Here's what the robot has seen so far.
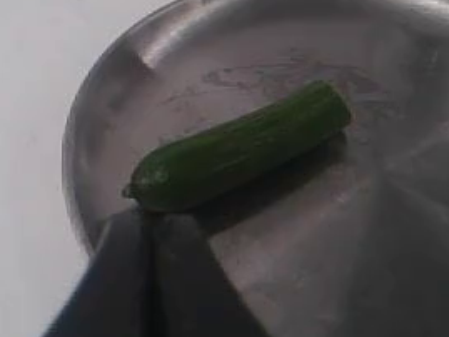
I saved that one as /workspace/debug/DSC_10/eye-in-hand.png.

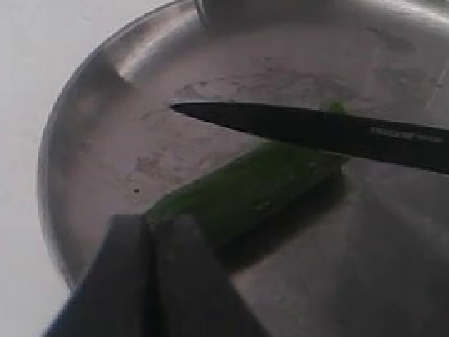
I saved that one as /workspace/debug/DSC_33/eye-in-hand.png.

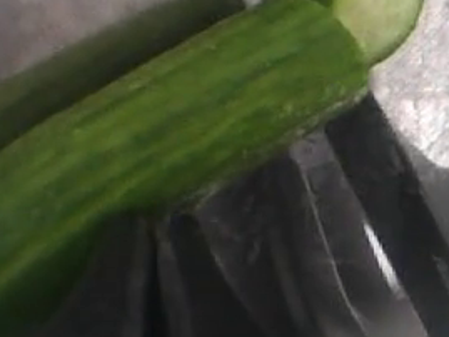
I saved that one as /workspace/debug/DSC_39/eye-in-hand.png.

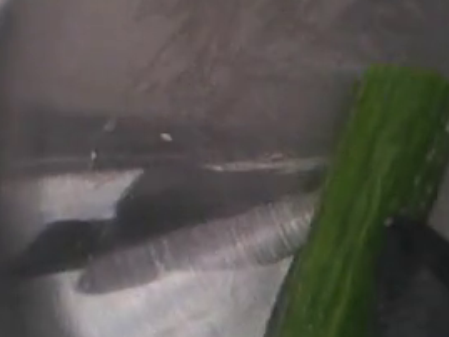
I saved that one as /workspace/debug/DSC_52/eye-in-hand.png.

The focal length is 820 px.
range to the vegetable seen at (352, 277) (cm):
17.5
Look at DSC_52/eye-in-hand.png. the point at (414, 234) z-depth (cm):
11.1
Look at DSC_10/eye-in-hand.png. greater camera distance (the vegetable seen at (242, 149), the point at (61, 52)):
point at (61, 52)
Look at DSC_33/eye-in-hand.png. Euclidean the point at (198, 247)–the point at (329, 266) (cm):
20.4
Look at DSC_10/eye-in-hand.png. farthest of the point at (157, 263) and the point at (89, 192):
point at (89, 192)
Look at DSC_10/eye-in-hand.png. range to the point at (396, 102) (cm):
36.2
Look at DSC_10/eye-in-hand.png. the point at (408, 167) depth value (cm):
33.7
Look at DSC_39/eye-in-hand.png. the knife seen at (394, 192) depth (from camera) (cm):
15.9
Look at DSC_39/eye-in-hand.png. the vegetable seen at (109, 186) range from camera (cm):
11.1
